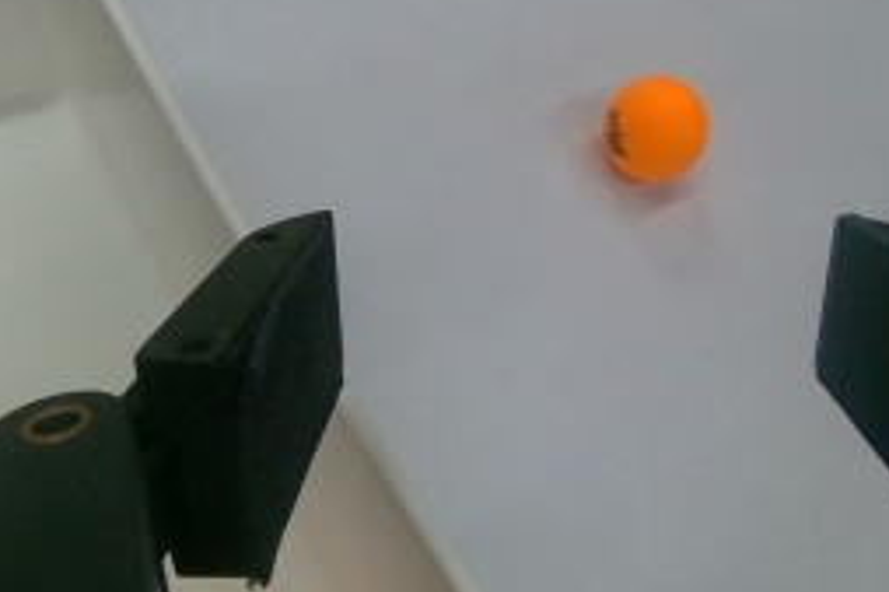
1. What's the minimum gripper opening that fits around the orange ball at (656,124)?
[1] 0.020 metres
[2] 0.039 metres
[2] 0.039 metres
2. Camera distance of the orange ball at (656,124)?
[1] 0.281 metres
[2] 0.594 metres
[1] 0.281 metres
